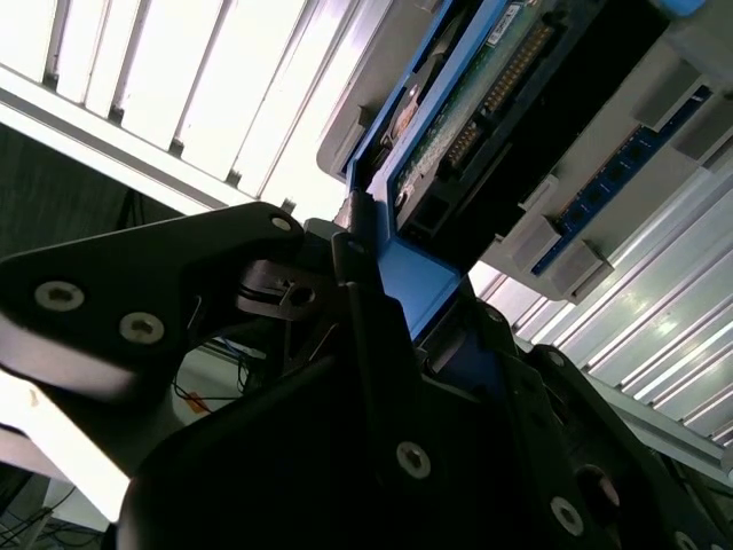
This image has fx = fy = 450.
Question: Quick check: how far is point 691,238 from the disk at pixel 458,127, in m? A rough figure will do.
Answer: 0.28

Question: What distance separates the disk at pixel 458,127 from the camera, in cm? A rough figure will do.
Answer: 11

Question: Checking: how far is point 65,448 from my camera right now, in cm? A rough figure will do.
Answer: 7

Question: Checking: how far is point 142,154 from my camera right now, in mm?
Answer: 288

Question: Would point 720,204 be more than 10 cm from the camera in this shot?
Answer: yes

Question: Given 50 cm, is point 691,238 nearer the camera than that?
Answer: yes

